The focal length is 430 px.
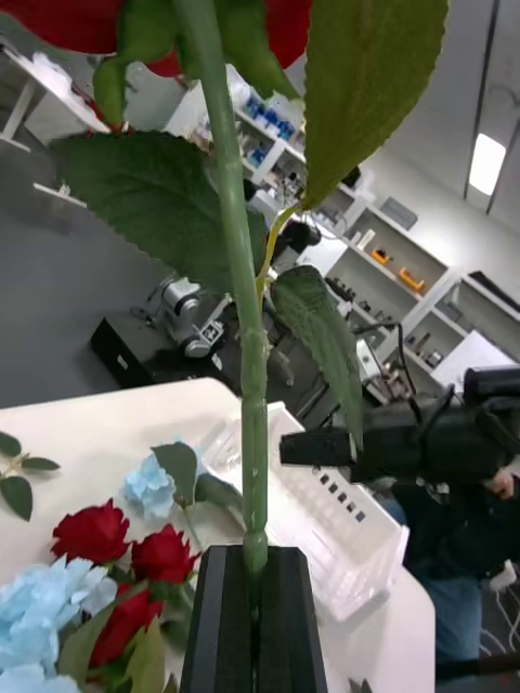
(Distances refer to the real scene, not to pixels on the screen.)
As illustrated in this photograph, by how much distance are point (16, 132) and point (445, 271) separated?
540.4 cm

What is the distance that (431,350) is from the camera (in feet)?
17.72

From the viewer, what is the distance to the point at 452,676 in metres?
1.20

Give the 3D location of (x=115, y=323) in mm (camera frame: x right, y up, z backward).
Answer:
(-787, 131, -2349)

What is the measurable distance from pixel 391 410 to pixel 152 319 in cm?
258.3

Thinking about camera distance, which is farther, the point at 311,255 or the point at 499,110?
the point at 499,110

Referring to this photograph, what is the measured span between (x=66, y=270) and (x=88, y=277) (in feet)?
0.56

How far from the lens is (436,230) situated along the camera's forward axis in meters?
5.43

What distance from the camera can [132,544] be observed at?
49.7 cm

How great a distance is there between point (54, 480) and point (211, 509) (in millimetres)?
256

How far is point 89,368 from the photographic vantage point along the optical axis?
2249mm

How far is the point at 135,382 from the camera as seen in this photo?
2173mm

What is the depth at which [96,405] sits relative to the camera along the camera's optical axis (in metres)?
0.72

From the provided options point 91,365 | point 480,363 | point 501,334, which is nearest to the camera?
point 91,365

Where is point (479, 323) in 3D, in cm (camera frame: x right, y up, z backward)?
(275.6, 29.4, -525.6)

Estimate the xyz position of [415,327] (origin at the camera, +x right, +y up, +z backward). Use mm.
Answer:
(2038, 250, -5481)

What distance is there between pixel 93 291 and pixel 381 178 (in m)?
4.30

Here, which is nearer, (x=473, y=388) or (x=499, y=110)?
(x=473, y=388)

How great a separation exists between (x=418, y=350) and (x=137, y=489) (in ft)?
17.68

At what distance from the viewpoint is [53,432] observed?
0.61 metres

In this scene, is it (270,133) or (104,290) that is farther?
(270,133)

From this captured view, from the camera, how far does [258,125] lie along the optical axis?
6.21m

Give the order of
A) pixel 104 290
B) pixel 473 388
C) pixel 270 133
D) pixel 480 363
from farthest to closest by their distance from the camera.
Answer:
1. pixel 270 133
2. pixel 104 290
3. pixel 480 363
4. pixel 473 388
